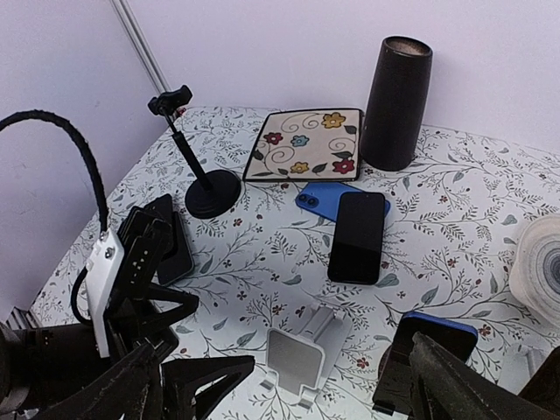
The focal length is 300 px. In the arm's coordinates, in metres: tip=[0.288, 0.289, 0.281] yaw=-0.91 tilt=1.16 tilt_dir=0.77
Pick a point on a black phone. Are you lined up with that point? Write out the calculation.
Black phone: at (354, 262)
Spot straight below the gripper: (340, 399)
Offset right in the image: about 0.037 m
Offset up in the image: about 0.178 m
Image right, in the arm's axes = (cos(yaw), sin(yaw)) = (cos(-0.91), sin(-0.91)) = (0.614, -0.790)
Image up, in the arm's axes = (-sin(yaw), cos(yaw)) = (0.790, 0.614)
Move = offset right * image right + offset up * image up = 0.037 * (0.614, -0.790) + 0.178 * (0.790, 0.614) = (0.163, 0.080) m
Target = tip + move = (0.288, 0.289) + (0.163, 0.080) = (0.451, 0.369) m
Length of the move = sqrt(0.163^2 + 0.080^2) = 0.182 m
Lined up (within 0.02 m)? 0.182 >= 0.02, so no
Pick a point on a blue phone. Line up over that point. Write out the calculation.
Blue phone: at (319, 197)
Spot straight below the gripper: (340, 399)
Offset right in the image: about 0.000 m
Offset up in the image: about 0.305 m
Image right, in the arm's axes = (cos(yaw), sin(yaw)) = (cos(-0.91), sin(-0.91)) = (0.614, -0.790)
Image up, in the arm's axes = (-sin(yaw), cos(yaw)) = (0.790, 0.614)
Move = offset right * image right + offset up * image up = 0.000 * (0.614, -0.790) + 0.305 * (0.790, 0.614) = (0.241, 0.187) m
Target = tip + move = (0.288, 0.289) + (0.241, 0.187) = (0.529, 0.476) m
Length of the move = sqrt(0.241^2 + 0.187^2) = 0.305 m
Already lined up (within 0.02 m)? 0.305 >= 0.02, so no
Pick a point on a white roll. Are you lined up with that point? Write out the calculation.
White roll: at (535, 270)
Spot straight below the gripper: (340, 399)
Offset right in the image: about 0.295 m
Offset up in the image: about 0.105 m
Image right, in the arm's axes = (cos(yaw), sin(yaw)) = (cos(-0.91), sin(-0.91)) = (0.614, -0.790)
Image up, in the arm's axes = (-sin(yaw), cos(yaw)) = (0.790, 0.614)
Move = offset right * image right + offset up * image up = 0.295 * (0.614, -0.790) + 0.105 * (0.790, 0.614) = (0.264, -0.169) m
Target = tip + move = (0.288, 0.289) + (0.264, -0.169) = (0.552, 0.120) m
Length of the move = sqrt(0.264^2 + (-0.169)^2) = 0.313 m
Lined up (within 0.02 m)? 0.313 >= 0.02, so no
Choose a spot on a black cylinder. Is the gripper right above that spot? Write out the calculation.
Black cylinder: at (401, 79)
Spot straight below the gripper: (340, 399)
Offset right in the image: about 0.145 m
Offset up in the image: about 0.335 m
Image right, in the arm's axes = (cos(yaw), sin(yaw)) = (cos(-0.91), sin(-0.91)) = (0.614, -0.790)
Image up, in the arm's axes = (-sin(yaw), cos(yaw)) = (0.790, 0.614)
Move = offset right * image right + offset up * image up = 0.145 * (0.614, -0.790) + 0.335 * (0.790, 0.614) = (0.354, 0.091) m
Target = tip + move = (0.288, 0.289) + (0.354, 0.091) = (0.642, 0.380) m
Length of the move = sqrt(0.354^2 + 0.091^2) = 0.366 m
Lined up (within 0.02 m)? 0.366 >= 0.02, so no
